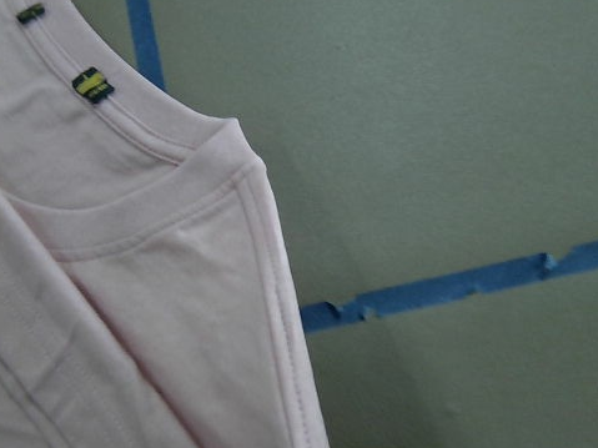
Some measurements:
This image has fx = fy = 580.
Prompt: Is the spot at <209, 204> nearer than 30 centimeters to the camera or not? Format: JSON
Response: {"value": true}

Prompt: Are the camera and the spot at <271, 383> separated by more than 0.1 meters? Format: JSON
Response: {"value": true}

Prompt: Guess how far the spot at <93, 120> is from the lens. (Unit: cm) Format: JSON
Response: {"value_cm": 22.8}

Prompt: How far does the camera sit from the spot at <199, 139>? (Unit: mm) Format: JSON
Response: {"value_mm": 219}

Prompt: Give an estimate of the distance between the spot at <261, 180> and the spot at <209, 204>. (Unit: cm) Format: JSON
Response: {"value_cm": 2.1}

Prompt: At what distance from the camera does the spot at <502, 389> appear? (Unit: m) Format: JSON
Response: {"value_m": 0.199}

